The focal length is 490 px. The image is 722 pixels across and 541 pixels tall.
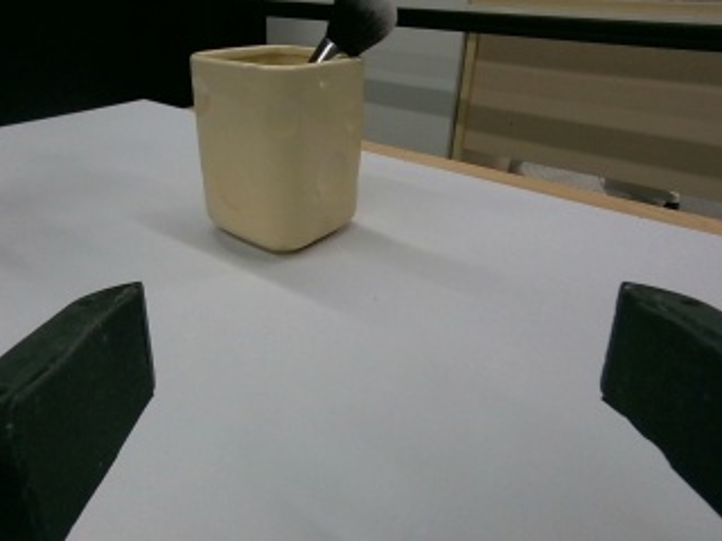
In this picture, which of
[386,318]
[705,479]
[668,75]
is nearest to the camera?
[705,479]

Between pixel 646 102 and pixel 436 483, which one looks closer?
pixel 436 483

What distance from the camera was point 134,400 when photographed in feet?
0.270

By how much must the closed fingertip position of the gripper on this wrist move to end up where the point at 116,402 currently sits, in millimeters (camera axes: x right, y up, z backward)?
(-42, -15, 36)

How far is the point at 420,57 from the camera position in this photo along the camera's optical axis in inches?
57.98

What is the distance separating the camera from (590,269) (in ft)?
1.004

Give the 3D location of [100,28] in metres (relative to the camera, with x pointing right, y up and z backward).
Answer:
(-0.581, 0.541, -1.054)

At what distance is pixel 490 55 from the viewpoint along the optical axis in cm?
138.6

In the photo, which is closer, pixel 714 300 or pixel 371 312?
pixel 371 312

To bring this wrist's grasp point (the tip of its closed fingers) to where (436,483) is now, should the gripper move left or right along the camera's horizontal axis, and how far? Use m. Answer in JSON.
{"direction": "right", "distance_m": 0.023}

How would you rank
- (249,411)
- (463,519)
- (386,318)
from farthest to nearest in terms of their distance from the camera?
1. (386,318)
2. (249,411)
3. (463,519)

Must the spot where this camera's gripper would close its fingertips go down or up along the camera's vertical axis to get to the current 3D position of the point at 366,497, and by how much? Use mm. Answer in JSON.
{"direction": "down", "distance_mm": 69}

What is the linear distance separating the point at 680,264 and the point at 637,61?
3.704 feet

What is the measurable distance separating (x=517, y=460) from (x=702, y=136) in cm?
133.9

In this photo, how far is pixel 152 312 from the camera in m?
0.245

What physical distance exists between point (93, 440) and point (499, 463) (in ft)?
0.482

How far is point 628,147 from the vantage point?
1.316 meters

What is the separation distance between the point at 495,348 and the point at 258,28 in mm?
1527

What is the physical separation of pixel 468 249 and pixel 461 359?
112 millimetres

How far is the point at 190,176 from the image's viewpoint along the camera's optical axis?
1.354ft

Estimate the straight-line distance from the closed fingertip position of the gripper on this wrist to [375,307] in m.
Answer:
0.147

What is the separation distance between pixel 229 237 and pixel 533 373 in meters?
0.201

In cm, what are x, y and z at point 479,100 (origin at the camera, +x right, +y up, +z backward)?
(34.6, 50.1, -146.0)

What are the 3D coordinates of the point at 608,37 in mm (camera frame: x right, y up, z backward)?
(471, 447, -959)

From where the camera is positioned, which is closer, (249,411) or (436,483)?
(436,483)

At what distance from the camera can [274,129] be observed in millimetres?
255

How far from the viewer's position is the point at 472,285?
284 mm
